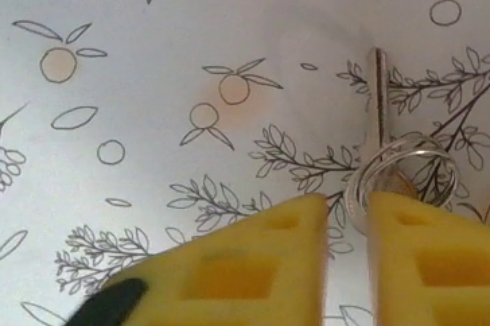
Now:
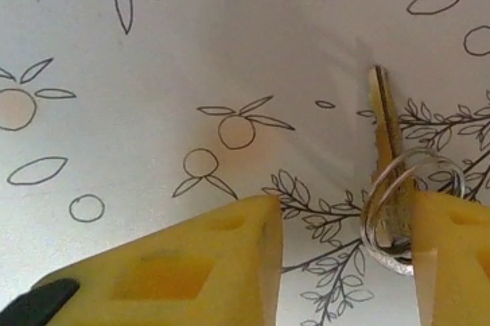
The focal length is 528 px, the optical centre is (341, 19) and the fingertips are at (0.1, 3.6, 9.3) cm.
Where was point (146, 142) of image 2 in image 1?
[160, 96]
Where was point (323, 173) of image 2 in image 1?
[307, 129]
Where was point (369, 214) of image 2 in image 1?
[362, 179]
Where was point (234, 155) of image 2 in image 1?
[232, 110]
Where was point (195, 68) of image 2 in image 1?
[202, 32]
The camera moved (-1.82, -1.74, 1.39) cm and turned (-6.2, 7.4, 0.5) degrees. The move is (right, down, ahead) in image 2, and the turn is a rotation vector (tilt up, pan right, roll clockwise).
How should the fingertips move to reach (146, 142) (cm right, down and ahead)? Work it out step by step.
Match in image 1: (160, 96)
Lens distortion: small
Without the rotation = (160, 96) rotated by (6.2, -7.4, -0.5) degrees = (83, 43)
Parallax in y = 43 - 142 = -99 px
Pixels from centre = 43 - 19 = 24 px
Depth = (focal length · move down - pixels from centre · move ahead) / parallax = (528 · (-1.74) - 24 · 1.39) / (-99) = (-918.72 - 33.36) / (-99) = -952.08 / (-99) = 9.6 cm
Right of the camera = (x - centre x) · depth / focal length = (146 - 341) · 9.6 / 528 = -3.5 cm
Down from the camera = (y - centre y) · depth / focal length = (142 - 19) · 9.6 / 528 = 2.2 cm
From the fingertips = (right, down, depth) - fingertips = (-3.5, 2.2, 9.6) - (0.1, 3.6, 9.3) = (-3.6, -1.4, 0.3) cm
If I closed now, would that point be between the fingertips? maybe
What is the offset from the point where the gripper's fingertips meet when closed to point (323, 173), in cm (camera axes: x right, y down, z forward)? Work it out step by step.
Match in image 1: (307, 129)
Lens distortion: small
Without the rotation = (307, 129) rotated by (6.2, -7.4, -0.5) degrees = (239, 72)
Parallax in y = 72 - 173 = -101 px
Pixels from centre = 72 - 19 = 53 px
Depth = (focal length · move down - pixels from centre · move ahead) / parallax = (528 · (-1.74) - 53 · 1.39) / (-101) = (-918.72 - 73.67) / (-101) = -992.39 / (-101) = 9.8 cm
Right of the camera = (x - centre x) · depth / focal length = (323 - 341) · 9.8 / 528 = -0.3 cm
Down from the camera = (y - centre y) · depth / focal length = (173 - 19) · 9.8 / 528 = 2.9 cm
From the fingertips = (right, down, depth) - fingertips = (-0.3, 2.9, 9.8) - (0.1, 3.6, 9.3) = (-0.4, -0.7, 0.5) cm
If I closed now, would that point be between the fingertips? maybe
